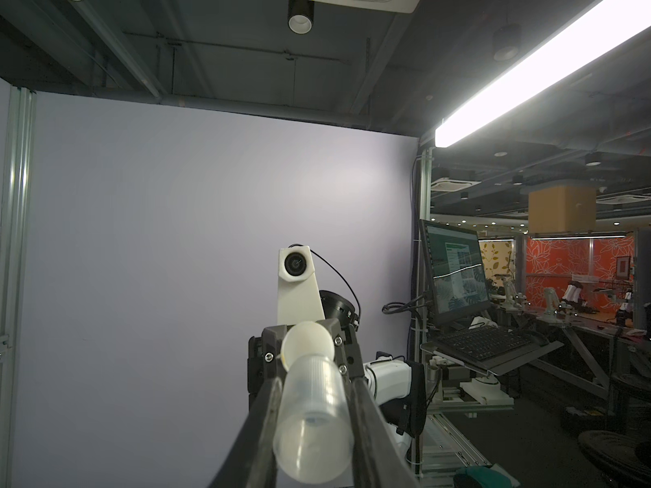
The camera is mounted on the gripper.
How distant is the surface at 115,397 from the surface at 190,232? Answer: 0.423 meters
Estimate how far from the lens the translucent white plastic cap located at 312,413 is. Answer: 0.071 meters
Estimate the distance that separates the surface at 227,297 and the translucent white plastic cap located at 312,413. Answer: 0.694 meters
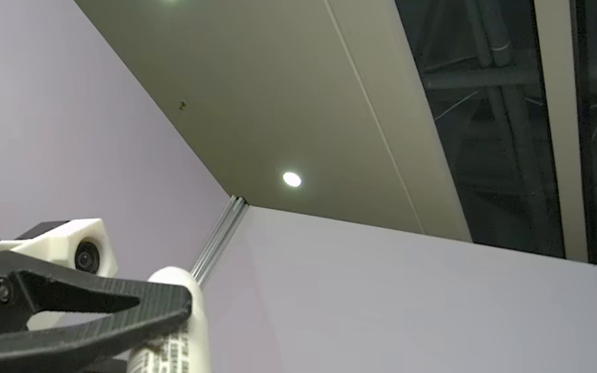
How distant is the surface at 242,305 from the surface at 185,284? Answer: 0.754 meters
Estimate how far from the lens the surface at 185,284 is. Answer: 0.141 meters
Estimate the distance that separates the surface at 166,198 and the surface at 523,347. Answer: 0.587 meters
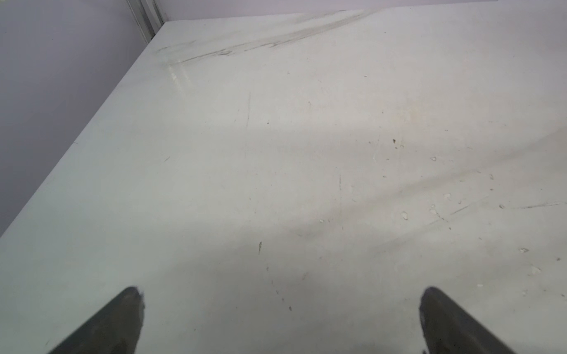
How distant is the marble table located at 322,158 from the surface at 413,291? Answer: 0.103 meters
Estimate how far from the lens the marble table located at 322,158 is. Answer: 0.221 meters
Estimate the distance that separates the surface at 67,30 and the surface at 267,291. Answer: 0.335 meters
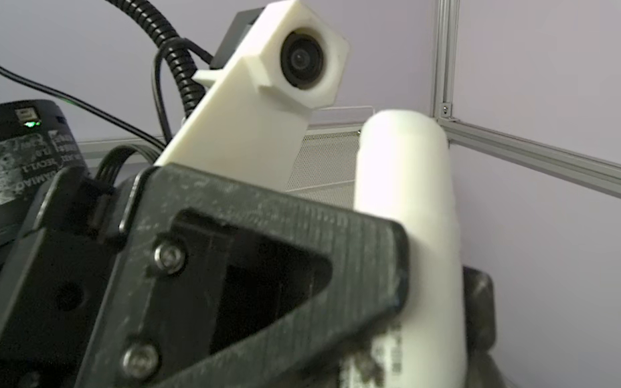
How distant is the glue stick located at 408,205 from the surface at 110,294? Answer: 0.073 meters
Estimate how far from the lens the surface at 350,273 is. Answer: 0.082 meters
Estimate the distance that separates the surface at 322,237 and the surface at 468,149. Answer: 0.801 meters
